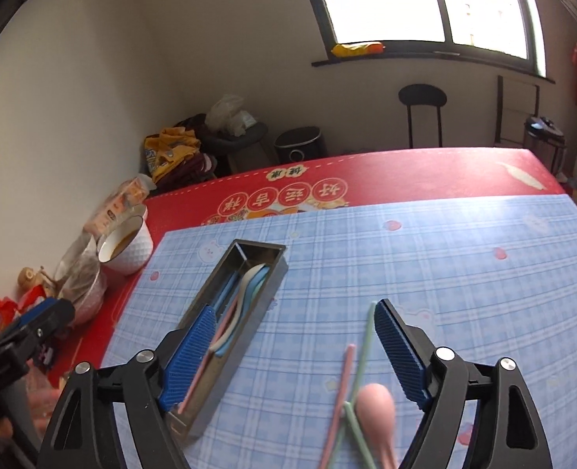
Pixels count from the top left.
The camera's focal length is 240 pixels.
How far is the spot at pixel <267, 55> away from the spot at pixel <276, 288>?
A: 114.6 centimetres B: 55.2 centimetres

A

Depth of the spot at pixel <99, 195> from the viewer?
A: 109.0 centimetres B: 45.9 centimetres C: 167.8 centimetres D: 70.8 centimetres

D

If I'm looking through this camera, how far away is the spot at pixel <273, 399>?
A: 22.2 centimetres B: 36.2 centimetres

A

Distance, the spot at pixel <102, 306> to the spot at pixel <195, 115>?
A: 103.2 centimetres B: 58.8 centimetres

A

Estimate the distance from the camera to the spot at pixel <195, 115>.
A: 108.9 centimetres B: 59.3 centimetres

A

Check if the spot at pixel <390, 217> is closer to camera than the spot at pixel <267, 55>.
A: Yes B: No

A

